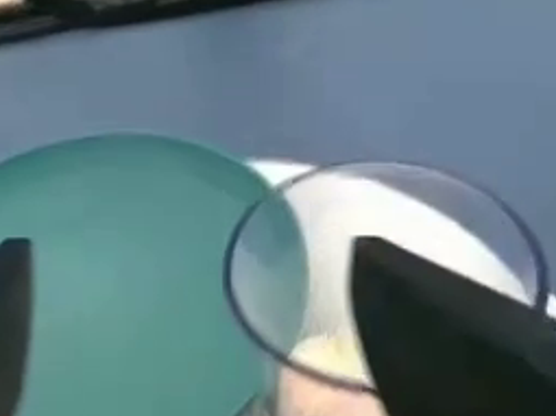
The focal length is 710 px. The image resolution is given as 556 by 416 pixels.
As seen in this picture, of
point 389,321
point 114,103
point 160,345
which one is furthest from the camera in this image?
point 114,103

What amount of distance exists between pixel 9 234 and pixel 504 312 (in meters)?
0.38

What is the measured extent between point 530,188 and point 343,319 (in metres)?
0.21

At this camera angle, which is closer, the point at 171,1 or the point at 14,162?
the point at 14,162

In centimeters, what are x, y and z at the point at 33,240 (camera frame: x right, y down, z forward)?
(-14.9, 2.1, 41.6)

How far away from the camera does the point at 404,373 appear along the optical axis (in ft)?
0.32

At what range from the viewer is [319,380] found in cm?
18.8

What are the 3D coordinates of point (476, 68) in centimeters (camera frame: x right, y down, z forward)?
(13.7, -10.0, 53.3)

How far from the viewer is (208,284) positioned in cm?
38.1

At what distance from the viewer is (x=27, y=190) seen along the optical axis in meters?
0.44

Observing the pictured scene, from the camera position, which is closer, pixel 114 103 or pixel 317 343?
pixel 317 343

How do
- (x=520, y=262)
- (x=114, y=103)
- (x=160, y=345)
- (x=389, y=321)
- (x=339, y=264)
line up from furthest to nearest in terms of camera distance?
(x=114, y=103) > (x=160, y=345) > (x=339, y=264) > (x=520, y=262) > (x=389, y=321)

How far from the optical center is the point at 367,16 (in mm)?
602

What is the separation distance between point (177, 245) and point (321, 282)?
164 mm

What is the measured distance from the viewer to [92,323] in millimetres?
372

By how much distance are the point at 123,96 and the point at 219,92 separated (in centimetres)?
7.8

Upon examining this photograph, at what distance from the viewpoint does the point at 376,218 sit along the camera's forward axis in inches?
9.69

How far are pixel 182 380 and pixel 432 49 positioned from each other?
336mm

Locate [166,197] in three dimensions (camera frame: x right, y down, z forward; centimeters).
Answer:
(-6.8, -0.6, 42.5)

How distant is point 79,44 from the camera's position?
62.0 cm

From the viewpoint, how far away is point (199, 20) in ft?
2.06

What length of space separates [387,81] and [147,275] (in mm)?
240

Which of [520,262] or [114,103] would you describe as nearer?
[520,262]
